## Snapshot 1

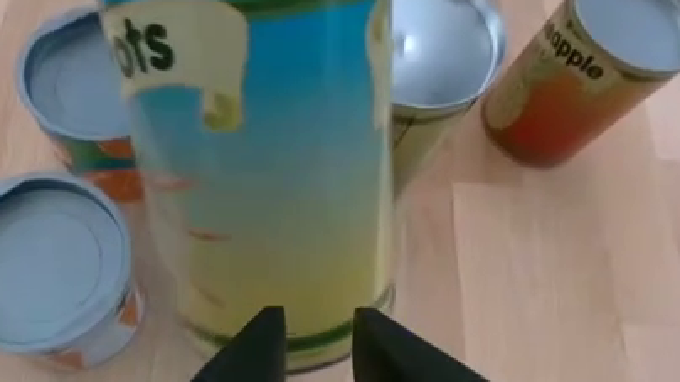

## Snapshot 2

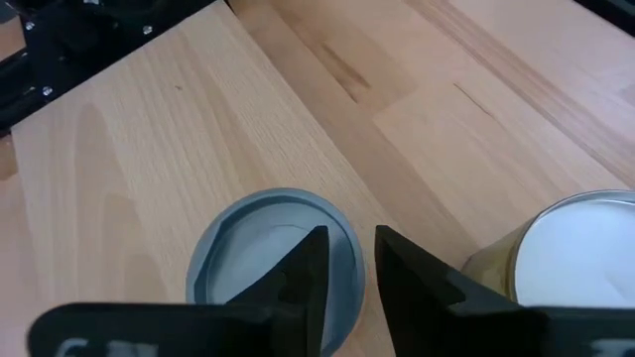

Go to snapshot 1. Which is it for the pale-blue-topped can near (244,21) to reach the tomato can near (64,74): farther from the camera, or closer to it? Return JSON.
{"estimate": "farther"}
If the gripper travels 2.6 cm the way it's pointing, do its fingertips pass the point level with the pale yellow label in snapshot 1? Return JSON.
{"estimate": true}
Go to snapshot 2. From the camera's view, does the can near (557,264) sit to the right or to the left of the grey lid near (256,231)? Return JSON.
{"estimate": "right"}
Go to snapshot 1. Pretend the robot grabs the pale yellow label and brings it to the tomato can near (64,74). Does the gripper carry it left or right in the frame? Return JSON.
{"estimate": "left"}
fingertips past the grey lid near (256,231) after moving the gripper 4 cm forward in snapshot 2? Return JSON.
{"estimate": true}
